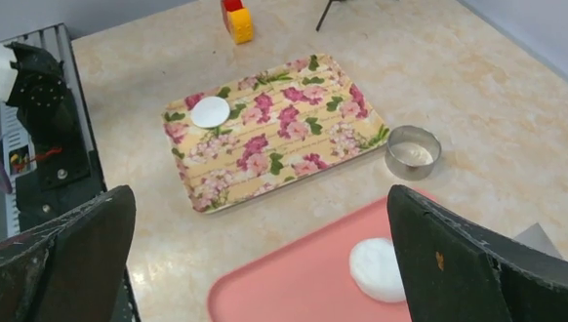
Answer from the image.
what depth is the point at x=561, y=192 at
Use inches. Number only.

21.7

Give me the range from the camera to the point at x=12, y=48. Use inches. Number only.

20.8

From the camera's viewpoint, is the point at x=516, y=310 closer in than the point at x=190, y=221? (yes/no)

Yes

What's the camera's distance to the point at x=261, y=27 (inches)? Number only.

30.8

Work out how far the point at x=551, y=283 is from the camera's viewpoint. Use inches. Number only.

2.7

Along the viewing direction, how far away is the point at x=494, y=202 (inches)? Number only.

21.6

